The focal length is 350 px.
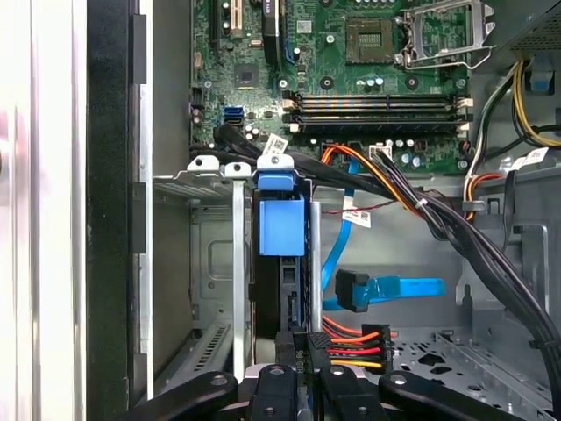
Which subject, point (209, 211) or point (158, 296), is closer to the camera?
point (158, 296)

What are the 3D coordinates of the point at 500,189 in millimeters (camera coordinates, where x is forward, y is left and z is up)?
(255, -165, 18)

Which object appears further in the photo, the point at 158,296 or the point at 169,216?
the point at 169,216

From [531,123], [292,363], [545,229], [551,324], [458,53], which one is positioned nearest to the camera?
[292,363]

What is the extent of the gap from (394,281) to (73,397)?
0.319 metres

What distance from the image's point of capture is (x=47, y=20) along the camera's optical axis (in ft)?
1.076

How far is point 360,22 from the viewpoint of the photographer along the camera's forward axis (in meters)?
0.305

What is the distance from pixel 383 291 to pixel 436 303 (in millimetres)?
147

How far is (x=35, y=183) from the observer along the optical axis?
328 millimetres

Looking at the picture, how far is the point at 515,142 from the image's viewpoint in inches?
11.97

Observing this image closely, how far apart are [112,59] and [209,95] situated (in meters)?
0.162

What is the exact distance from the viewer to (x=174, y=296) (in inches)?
10.15

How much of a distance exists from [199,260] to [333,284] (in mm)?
124

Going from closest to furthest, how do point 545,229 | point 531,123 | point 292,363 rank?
point 292,363, point 545,229, point 531,123

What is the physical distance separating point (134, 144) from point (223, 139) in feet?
0.390

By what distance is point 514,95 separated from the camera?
0.924ft

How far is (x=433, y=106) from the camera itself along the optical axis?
292 millimetres

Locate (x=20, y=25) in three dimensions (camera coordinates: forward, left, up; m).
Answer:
(0.327, 0.245, 0.179)

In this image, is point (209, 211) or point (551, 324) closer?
point (551, 324)

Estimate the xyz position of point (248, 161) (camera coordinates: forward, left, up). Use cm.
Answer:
(24.8, 2.1, 3.7)

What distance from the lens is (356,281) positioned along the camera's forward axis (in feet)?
0.626

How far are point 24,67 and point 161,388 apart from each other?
327 millimetres

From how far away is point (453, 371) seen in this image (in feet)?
0.811
